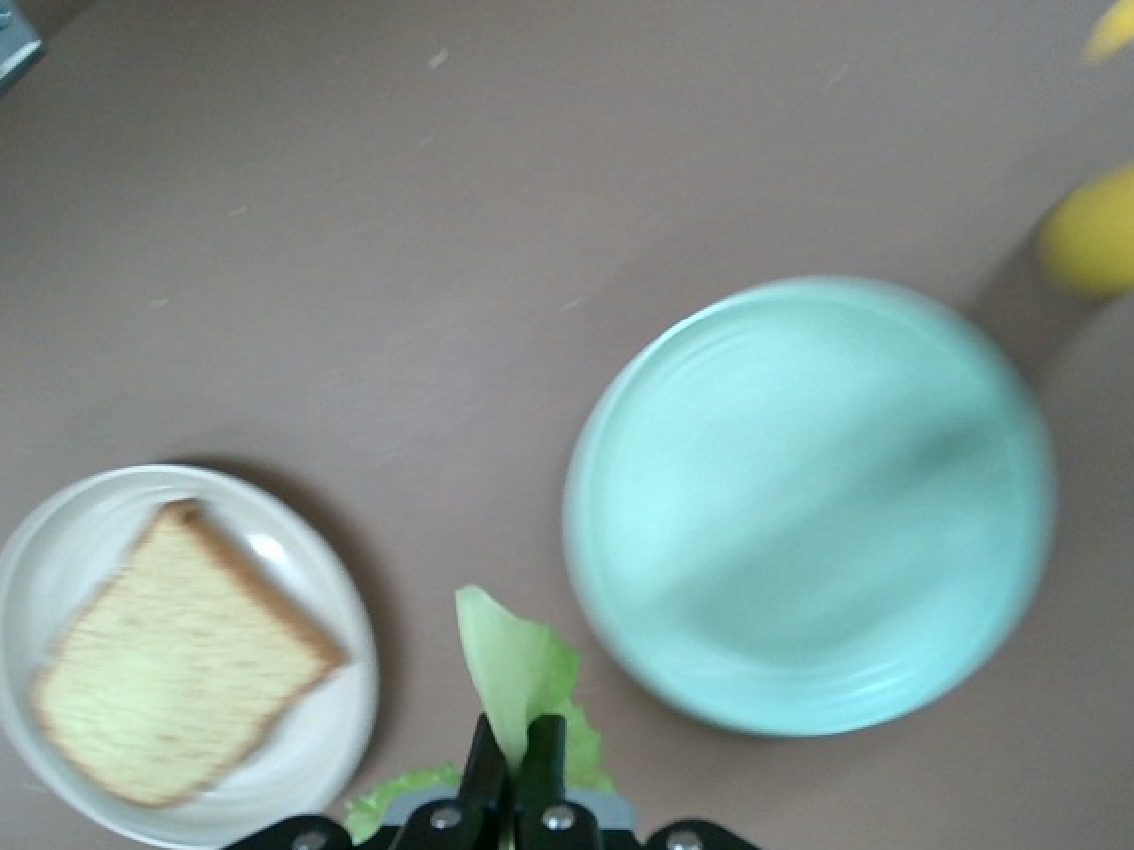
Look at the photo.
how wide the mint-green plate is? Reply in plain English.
Looks like 22 centimeters.

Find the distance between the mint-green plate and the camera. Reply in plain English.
I'd estimate 35 centimeters.

